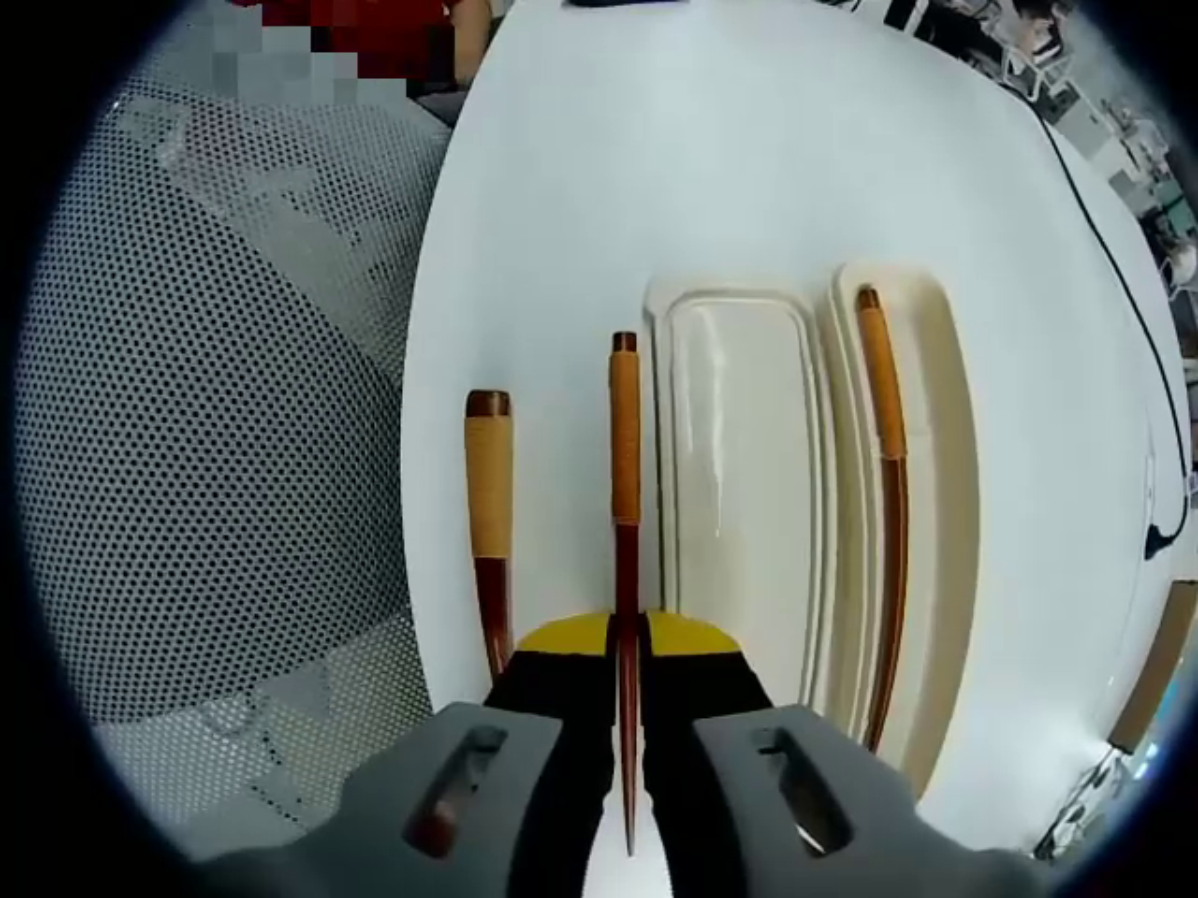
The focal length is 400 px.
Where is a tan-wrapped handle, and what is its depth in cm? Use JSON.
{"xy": [626, 363], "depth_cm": 12.7}
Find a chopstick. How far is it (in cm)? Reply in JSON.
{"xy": [489, 406], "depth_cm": 12.8}
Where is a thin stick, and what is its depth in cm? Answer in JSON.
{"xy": [871, 318], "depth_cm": 11.7}
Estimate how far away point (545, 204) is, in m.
0.142
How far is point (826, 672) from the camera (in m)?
0.115
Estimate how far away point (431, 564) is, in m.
0.131
